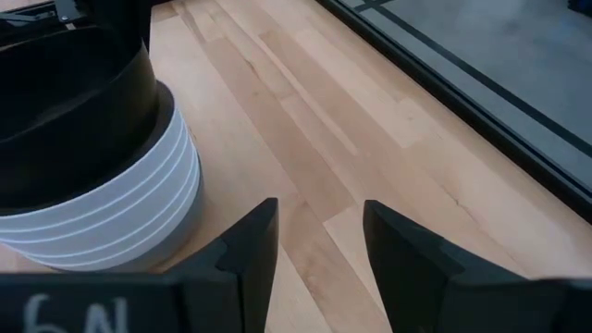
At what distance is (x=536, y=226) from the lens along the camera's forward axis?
0.316m

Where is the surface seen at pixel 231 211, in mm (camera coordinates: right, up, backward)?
(-76, -48, -327)

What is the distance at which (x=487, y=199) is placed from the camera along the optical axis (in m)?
0.335

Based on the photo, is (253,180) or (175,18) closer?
(253,180)

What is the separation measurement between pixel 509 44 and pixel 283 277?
90.59 inches

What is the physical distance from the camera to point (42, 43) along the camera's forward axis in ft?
0.801

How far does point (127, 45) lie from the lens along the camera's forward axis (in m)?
0.235

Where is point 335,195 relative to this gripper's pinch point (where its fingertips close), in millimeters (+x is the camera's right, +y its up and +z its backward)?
(28, -13, -229)

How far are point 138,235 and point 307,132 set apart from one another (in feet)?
0.767

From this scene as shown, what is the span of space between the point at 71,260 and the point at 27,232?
0.036 m

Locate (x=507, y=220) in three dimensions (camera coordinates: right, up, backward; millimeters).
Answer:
(222, -57, -320)

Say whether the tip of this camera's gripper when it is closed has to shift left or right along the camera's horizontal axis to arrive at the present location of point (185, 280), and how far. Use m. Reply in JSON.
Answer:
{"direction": "left", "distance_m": 0.026}

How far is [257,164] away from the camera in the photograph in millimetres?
362

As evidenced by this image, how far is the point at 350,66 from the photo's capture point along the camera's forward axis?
46.3 cm

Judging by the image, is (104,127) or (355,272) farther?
(355,272)

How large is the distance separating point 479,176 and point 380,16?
2.062 metres

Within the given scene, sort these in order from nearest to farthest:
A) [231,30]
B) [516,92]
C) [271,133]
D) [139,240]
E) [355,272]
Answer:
1. [139,240]
2. [355,272]
3. [271,133]
4. [231,30]
5. [516,92]

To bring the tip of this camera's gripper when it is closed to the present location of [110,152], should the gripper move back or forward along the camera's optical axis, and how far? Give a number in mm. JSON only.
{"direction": "forward", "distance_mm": 73}

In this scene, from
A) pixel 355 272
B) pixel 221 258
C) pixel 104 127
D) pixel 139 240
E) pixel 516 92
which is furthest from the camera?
pixel 516 92

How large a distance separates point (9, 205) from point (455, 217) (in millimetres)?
368

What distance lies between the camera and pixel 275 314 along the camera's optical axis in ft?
0.886

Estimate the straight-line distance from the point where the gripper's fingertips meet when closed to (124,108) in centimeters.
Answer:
14.9

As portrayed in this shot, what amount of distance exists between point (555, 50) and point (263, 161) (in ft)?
7.763

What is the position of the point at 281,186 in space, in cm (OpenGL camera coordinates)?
(-2.3, -2.2, -34.5)

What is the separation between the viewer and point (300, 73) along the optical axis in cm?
45.4

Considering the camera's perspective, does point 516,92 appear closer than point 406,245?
No

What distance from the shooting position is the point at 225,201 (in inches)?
13.15
